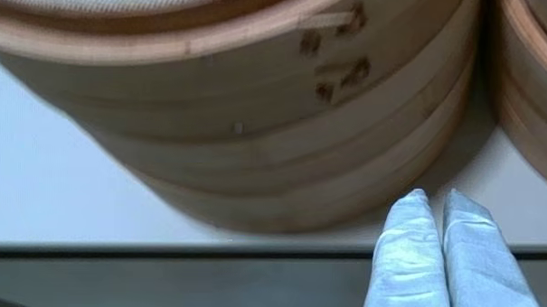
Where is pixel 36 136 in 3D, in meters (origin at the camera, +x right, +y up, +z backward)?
(-0.167, 0.010, -0.468)

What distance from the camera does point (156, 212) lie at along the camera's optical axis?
41.8 cm

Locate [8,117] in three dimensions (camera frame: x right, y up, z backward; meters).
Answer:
(-0.190, 0.024, -0.480)

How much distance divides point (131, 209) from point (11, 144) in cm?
11.1

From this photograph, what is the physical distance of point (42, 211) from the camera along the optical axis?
44.2cm

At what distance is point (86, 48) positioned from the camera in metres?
0.231

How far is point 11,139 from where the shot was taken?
1.551 feet

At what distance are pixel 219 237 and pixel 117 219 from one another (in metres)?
0.074

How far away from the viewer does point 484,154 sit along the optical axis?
0.375 meters

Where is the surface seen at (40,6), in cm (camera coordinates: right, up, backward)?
(-8.0, 5.1, -23.4)

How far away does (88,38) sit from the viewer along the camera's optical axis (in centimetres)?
23.2

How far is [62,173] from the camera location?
45.0 centimetres

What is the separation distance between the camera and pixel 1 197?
0.456 metres

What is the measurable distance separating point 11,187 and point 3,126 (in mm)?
50

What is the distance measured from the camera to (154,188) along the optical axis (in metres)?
0.375
